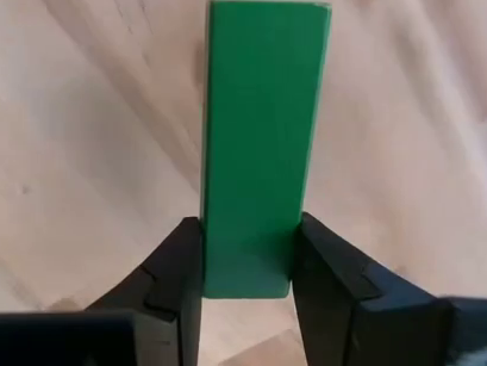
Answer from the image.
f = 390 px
[request] Can you estimate how wide the green block located at (266,35) actually is? Tell me briefly.
[reply] Close to 2.4 cm.
[request] Longest side of the green block located at (266,35) — how long? Tell me briefly.
[reply] Probably 7.1 cm.
